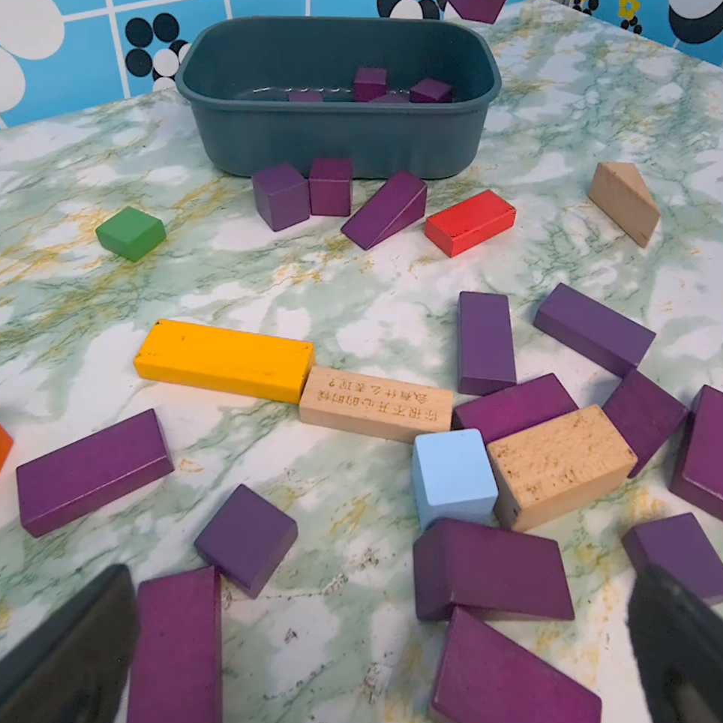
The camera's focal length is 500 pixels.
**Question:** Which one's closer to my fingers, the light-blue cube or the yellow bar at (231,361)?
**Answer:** the light-blue cube

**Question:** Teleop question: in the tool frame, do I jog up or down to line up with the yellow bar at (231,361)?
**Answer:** down

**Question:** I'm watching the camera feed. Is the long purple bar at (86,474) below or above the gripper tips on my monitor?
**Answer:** above

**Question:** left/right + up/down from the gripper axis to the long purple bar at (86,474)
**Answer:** left 12.7 cm, down 7.5 cm

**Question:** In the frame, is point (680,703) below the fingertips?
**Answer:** yes

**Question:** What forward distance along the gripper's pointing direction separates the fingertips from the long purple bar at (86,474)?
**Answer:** 10.4 cm

